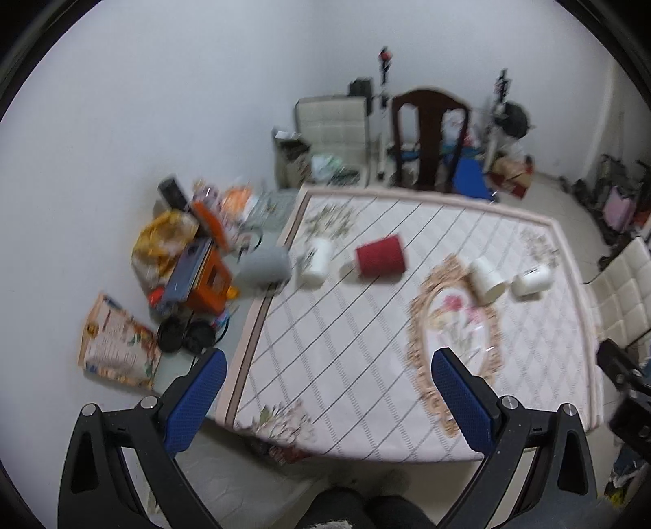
From the camera's view, would pushing the red ribbed paper cup located at (381, 258) on its right side make it slide toward the white cup located at (489, 285)?
no
To give the white cup located at (489, 285) more sideways clearance from the red ribbed paper cup located at (381, 258), which way should the white cup located at (489, 285) be slid in the image, left or right?
right
